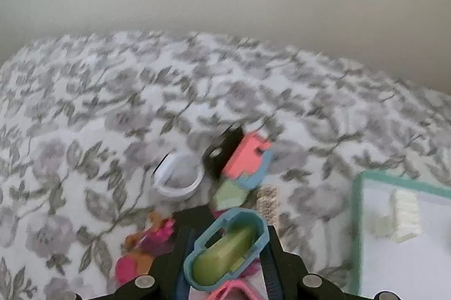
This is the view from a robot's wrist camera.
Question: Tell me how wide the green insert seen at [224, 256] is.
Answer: 1.4 centimetres

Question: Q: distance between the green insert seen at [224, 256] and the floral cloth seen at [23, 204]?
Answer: 31.6 centimetres

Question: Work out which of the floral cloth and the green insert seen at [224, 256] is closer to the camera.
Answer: The green insert

